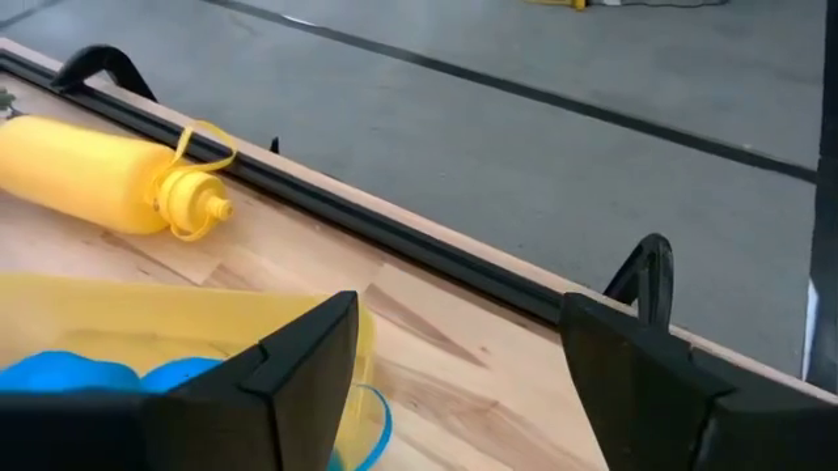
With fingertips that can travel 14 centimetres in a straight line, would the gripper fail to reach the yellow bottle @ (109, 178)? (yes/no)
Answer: Yes.
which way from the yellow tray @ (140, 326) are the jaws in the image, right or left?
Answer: Right.
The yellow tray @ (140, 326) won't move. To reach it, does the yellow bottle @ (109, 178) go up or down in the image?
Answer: Down.
